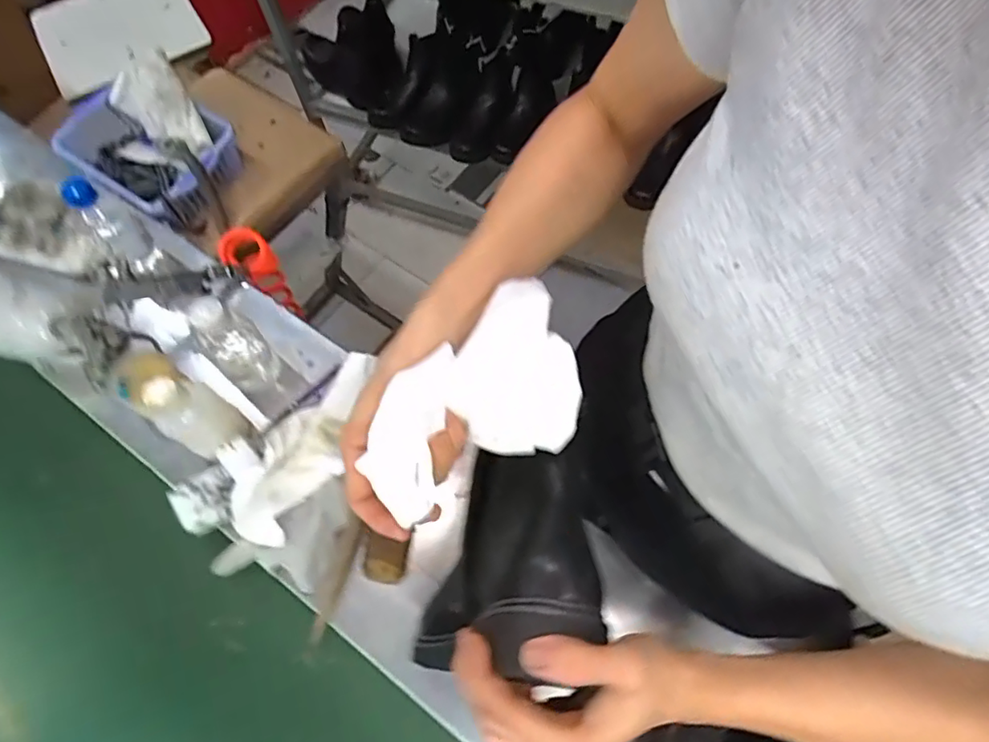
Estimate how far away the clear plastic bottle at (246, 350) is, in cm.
60.9
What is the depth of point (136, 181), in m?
0.757
